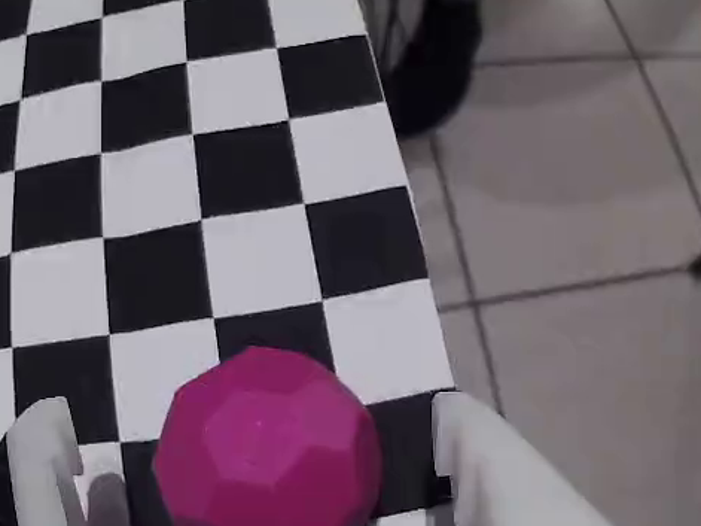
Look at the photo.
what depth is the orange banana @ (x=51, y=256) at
I can't spot any orange banana.

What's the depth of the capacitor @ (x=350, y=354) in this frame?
This photo doesn't show any capacitor.

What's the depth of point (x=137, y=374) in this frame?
About 5.6 inches.

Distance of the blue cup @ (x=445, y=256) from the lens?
I'd need a view that shows the blue cup, and this one doesn't.

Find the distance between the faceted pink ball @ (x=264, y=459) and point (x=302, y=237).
About 2.3 inches.

